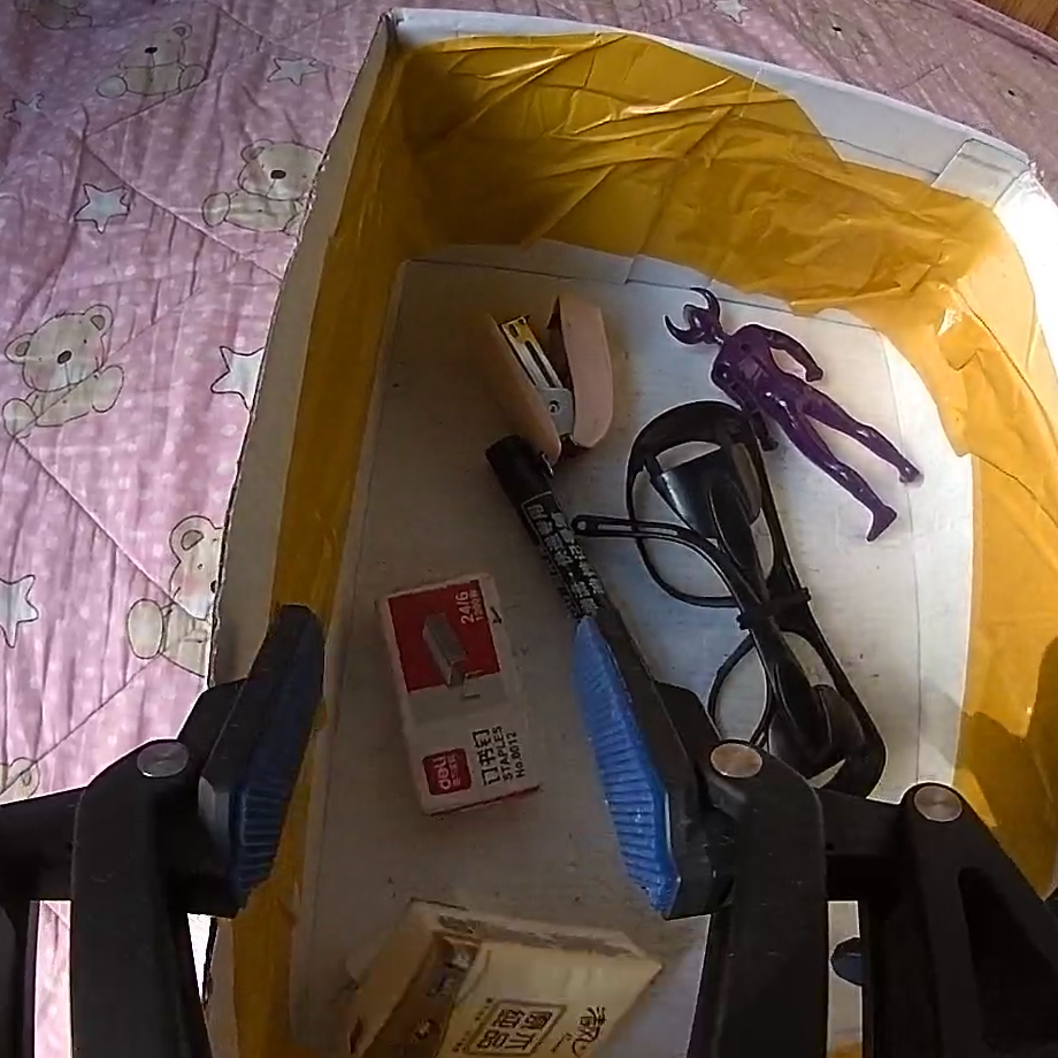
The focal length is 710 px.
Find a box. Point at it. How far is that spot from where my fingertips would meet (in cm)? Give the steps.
Where the fingertips would meet: pixel (445, 625), depth: about 13.1 cm
Box: pixel (444, 635), depth: about 21.0 cm
Ahead = object depth - fingertip depth = 21.0 - 13.1 = 7.9 cm
Right of the fingertips: about 0.0 cm
Down from the fingertips: about 2.4 cm
Distance = sqrt(ahead^2 + right^2 + down^2) = sqrt(7.9^2 + 0.0^2 + 2.4^2) = 8.3 cm
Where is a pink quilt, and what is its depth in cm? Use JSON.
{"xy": [2, 468], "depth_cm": 24.4}
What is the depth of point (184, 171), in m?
0.303
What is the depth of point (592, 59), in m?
0.178
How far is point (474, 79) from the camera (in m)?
0.189
